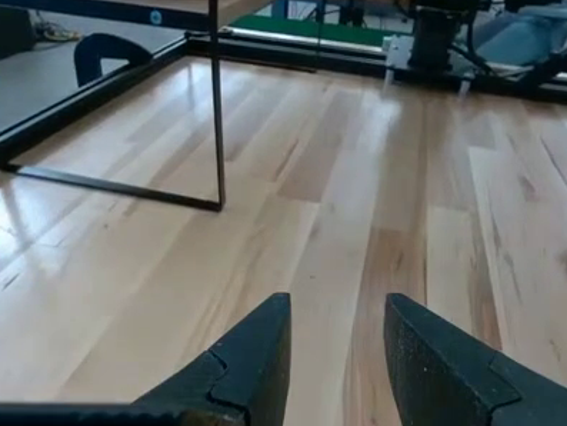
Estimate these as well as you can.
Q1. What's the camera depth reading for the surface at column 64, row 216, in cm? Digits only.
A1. 35.0

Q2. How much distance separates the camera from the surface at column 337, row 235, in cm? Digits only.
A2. 35.0

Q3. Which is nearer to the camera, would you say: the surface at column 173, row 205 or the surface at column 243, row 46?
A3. surface at column 173, row 205

